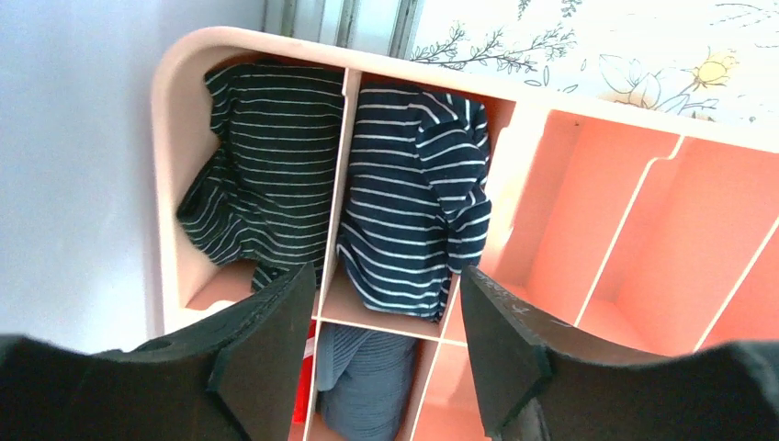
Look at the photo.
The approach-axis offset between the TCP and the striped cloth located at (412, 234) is 2.6 cm.
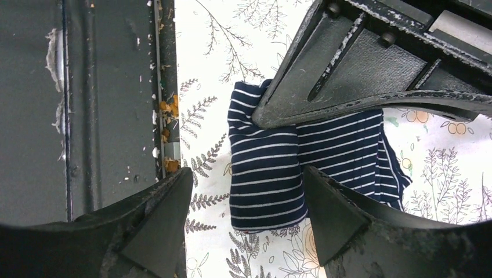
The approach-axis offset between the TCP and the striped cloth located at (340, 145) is 2.7 cm.
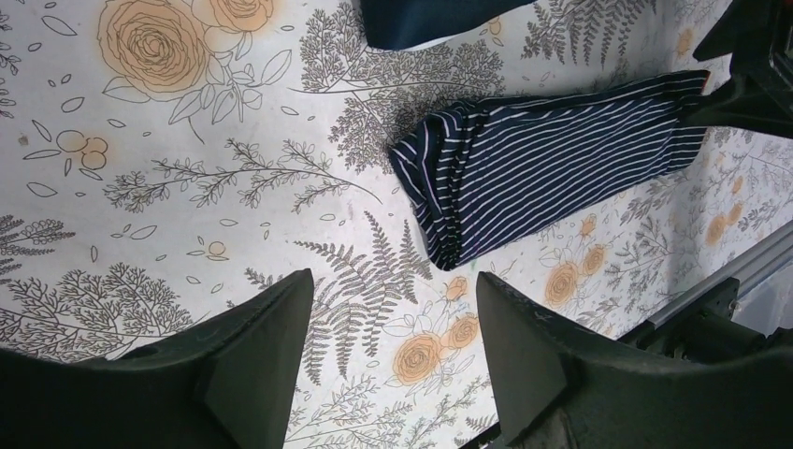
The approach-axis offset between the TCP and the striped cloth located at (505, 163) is 10.6 cm.
